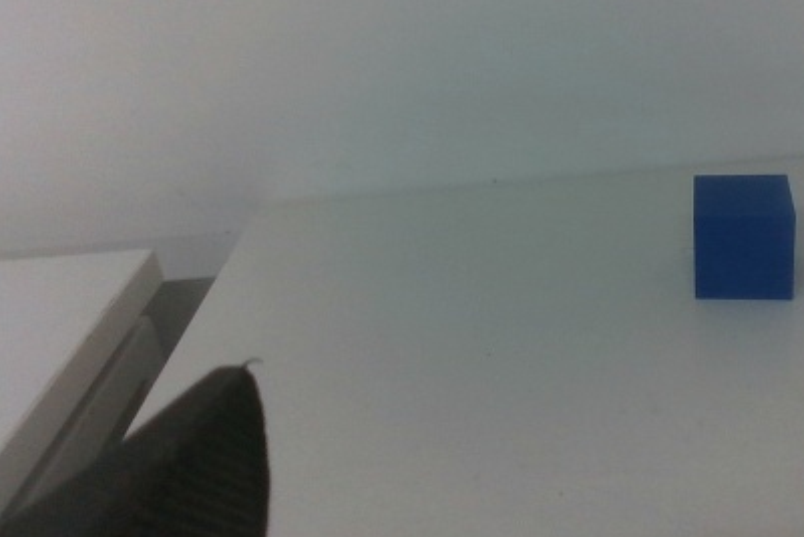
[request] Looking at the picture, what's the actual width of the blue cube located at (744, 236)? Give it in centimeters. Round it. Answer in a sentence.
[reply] Edge to edge, the blue cube located at (744, 236) spans 5 centimeters.
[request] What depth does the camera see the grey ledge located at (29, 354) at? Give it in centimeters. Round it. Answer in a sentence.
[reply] Looking through the camera, the grey ledge located at (29, 354) is about 51 centimeters away.
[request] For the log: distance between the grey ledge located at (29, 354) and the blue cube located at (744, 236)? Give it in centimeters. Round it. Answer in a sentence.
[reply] The 3D distance between the grey ledge located at (29, 354) and the blue cube located at (744, 236) comes to 40 centimeters.
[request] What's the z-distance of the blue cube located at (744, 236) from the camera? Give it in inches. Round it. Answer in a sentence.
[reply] The distance between the lens and the blue cube located at (744, 236) is 19 inches.
